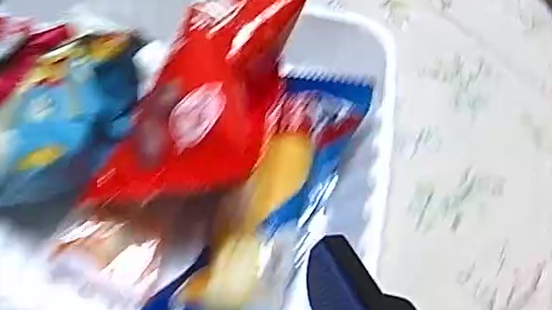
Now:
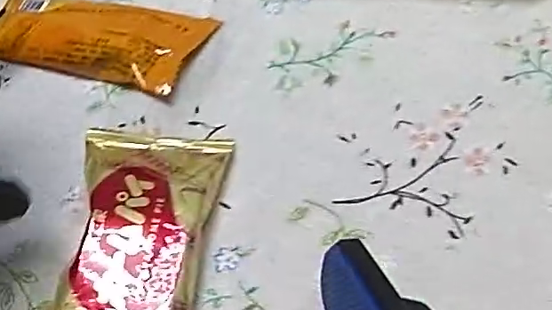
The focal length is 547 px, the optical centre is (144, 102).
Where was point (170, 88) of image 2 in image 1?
out of view
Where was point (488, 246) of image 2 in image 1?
out of view
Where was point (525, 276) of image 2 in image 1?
out of view
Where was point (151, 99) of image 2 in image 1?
out of view
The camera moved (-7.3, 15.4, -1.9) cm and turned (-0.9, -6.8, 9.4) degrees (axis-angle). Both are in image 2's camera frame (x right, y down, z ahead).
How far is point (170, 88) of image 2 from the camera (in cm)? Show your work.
Same point in image 1: out of view, so can't triangulate
Depth by eye ≈ 20.0 cm
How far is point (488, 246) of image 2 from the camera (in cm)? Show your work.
Same point in image 1: out of view, so can't triangulate
Depth by eye ≈ 13.6 cm
